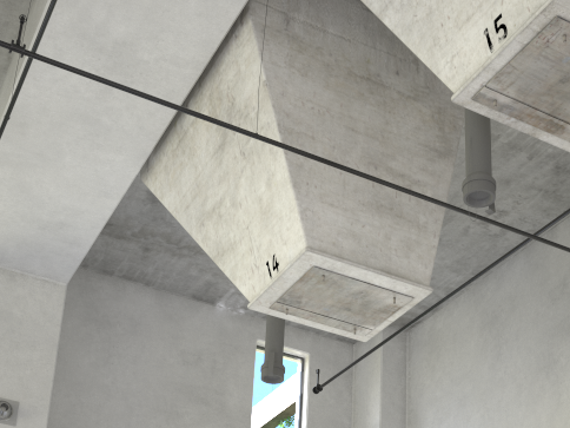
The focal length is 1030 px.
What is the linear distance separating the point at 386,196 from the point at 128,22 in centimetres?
261

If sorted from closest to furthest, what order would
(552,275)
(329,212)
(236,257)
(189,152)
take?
(329,212) → (236,257) → (189,152) → (552,275)

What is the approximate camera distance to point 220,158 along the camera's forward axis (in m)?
9.71

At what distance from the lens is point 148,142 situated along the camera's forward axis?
420 inches

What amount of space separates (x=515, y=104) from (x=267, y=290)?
9.39 feet

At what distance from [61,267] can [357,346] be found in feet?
16.1

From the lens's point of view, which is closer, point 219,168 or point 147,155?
point 219,168

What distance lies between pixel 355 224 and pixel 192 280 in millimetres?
6024

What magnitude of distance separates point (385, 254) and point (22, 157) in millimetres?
4261

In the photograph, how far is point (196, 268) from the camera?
14.1 m

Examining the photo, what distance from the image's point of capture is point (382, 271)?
8568mm

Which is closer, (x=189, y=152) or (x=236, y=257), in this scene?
(x=236, y=257)

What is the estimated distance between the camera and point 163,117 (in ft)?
34.0

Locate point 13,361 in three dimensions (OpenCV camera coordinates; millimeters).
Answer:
(-3205, 1722, 12318)

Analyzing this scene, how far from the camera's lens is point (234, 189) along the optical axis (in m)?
9.46

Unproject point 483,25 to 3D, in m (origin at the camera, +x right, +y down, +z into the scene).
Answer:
(1.24, -1.14, 6.79)

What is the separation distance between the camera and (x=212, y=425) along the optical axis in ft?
45.8

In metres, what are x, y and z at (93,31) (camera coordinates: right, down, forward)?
(-1.62, -1.50, 9.47)

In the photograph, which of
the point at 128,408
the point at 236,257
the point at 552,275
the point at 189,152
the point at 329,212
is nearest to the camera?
the point at 329,212

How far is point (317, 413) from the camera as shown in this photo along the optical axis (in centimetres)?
1483

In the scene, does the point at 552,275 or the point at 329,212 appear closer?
the point at 329,212

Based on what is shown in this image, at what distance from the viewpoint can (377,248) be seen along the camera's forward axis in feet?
28.5

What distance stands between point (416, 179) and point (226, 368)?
6.09 metres
